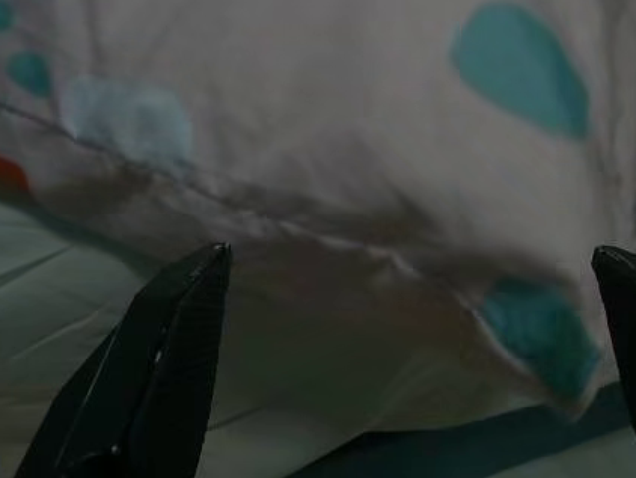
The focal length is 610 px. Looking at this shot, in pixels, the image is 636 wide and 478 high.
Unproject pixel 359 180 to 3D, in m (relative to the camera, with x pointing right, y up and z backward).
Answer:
(0.011, 0.015, -0.160)

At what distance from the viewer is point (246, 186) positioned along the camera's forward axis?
176 mm

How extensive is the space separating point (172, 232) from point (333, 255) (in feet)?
0.184

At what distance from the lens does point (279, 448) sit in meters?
0.365

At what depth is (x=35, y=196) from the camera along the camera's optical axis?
222 millimetres

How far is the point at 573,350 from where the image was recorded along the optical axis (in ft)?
0.482

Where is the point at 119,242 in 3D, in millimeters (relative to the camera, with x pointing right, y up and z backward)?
(-73, -1, -234)

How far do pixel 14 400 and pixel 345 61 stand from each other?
213 mm

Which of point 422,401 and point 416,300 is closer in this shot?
point 416,300

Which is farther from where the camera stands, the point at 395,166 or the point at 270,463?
the point at 270,463

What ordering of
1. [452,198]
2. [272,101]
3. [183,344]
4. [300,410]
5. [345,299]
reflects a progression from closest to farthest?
[183,344]
[452,198]
[272,101]
[345,299]
[300,410]

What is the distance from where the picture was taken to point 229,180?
0.177 m

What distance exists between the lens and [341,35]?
16.5cm

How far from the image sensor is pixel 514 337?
6.03 inches

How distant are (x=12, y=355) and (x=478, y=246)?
0.202 m

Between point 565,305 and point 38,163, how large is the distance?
0.170 m

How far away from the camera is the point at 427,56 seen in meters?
0.157

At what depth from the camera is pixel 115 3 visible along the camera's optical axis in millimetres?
185

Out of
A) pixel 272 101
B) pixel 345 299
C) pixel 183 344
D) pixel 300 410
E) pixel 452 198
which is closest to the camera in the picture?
pixel 183 344

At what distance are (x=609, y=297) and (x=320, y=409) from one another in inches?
10.25

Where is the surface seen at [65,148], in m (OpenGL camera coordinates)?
(-0.081, 0.029, -0.201)

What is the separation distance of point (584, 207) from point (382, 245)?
0.053 meters

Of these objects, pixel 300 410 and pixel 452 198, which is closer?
pixel 452 198
